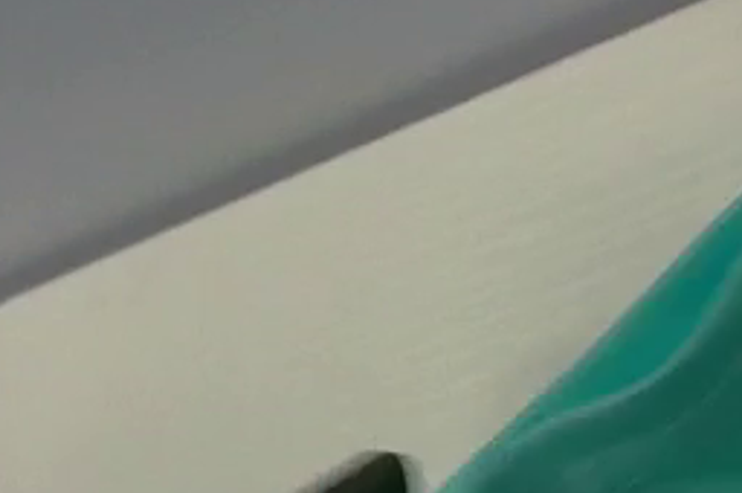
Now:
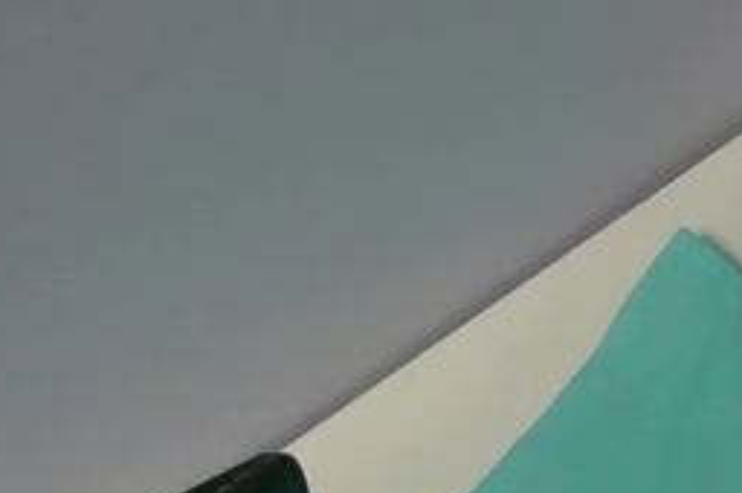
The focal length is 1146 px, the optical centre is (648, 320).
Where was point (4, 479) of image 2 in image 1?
out of view
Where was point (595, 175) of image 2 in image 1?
out of view
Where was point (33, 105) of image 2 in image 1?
out of view
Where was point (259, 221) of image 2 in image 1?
out of view
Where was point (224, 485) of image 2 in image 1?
on the gripper
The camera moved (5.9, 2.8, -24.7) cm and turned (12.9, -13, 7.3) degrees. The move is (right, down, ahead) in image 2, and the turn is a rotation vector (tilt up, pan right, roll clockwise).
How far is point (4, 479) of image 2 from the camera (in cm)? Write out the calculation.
Match in image 1: out of view, so can't triangulate
Depth ≈ 48.5 cm
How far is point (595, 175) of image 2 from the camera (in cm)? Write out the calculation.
Match in image 1: out of view, so can't triangulate
Depth ≈ 42.2 cm
